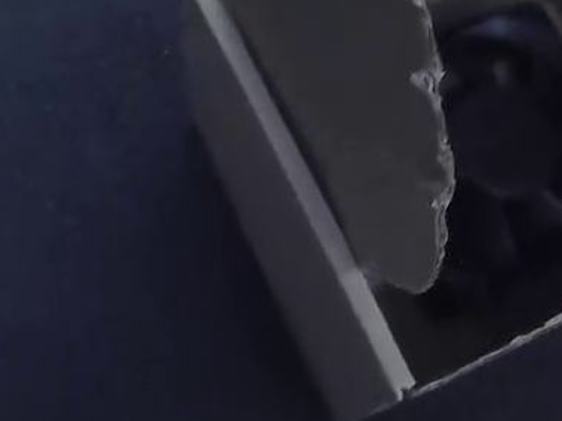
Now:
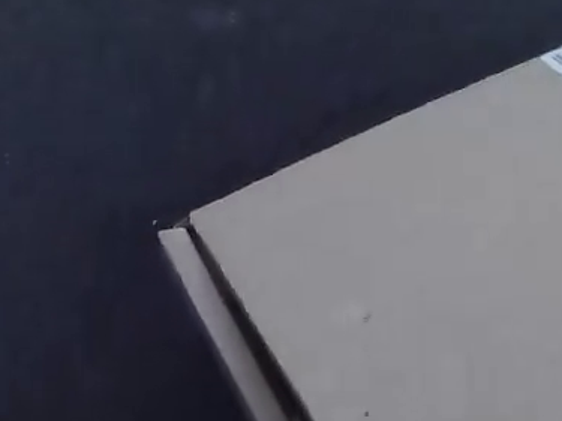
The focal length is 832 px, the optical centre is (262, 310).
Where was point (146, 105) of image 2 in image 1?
out of view
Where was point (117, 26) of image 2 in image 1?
out of view
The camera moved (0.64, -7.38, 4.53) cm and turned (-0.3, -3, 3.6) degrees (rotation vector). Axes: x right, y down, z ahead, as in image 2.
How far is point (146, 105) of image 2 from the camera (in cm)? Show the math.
Same point in image 1: out of view, so can't triangulate
Depth by eye ≈ 27.7 cm
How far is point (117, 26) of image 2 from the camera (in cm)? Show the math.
Same point in image 1: out of view, so can't triangulate
Depth by eye ≈ 28.5 cm
